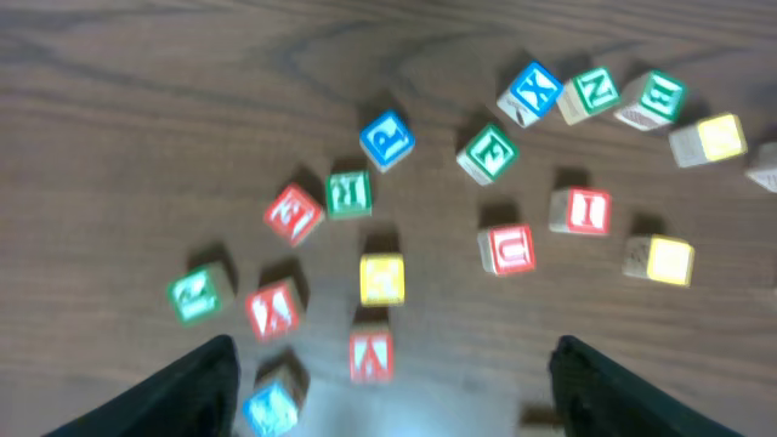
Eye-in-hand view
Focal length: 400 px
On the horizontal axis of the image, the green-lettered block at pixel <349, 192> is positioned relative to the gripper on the left.
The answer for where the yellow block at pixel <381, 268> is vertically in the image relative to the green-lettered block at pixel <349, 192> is down.
